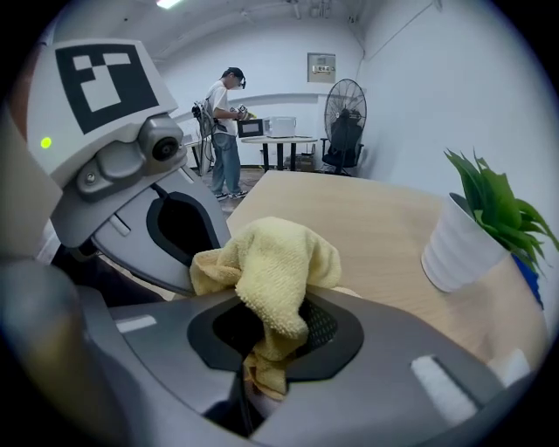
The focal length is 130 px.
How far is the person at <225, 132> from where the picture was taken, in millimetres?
1303 mm, roughly.
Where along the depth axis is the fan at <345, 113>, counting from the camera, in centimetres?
I'd say 120.6 cm.
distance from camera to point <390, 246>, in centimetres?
It's about 15.8 cm away.
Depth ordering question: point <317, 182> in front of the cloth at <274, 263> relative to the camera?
Nope.
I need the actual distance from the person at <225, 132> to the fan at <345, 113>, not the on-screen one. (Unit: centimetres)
Somewhere around 142.1 cm.
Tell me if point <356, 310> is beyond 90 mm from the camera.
Nope.
